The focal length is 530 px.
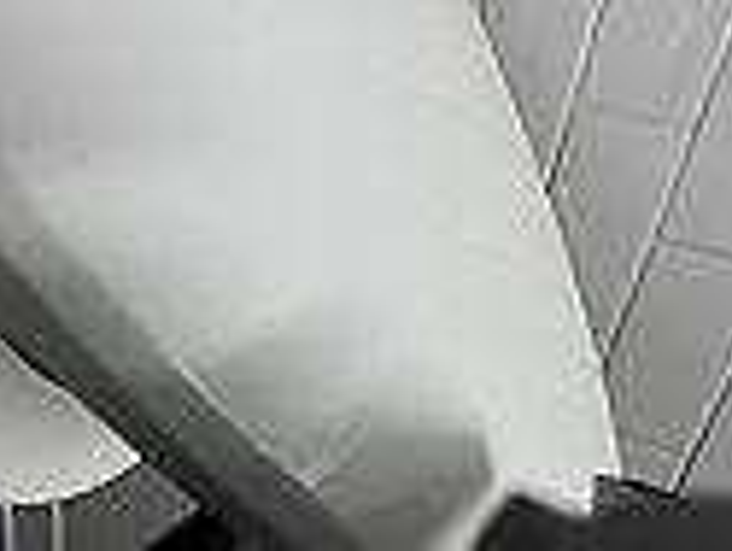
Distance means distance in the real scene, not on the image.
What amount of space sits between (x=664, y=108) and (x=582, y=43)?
64 millimetres

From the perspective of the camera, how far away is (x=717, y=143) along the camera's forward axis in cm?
32.4

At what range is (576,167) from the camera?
36.2 centimetres

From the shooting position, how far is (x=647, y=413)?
1.294 ft

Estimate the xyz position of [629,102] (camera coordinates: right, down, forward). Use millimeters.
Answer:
(166, -109, 341)

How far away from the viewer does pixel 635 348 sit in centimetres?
38.5

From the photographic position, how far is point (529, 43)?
34.6cm

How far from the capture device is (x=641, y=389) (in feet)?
1.288

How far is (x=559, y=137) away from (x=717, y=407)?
0.217 m

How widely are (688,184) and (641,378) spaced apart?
0.464 feet

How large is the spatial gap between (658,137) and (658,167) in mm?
18

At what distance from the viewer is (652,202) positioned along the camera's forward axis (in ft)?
1.154

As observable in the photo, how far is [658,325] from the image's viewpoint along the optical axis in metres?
0.373

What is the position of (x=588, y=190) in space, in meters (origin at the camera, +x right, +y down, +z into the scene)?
(0.149, -0.057, 0.362)

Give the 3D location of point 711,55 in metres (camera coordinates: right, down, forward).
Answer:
(0.199, -0.127, 0.315)

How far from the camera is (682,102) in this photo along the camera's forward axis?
0.328 metres
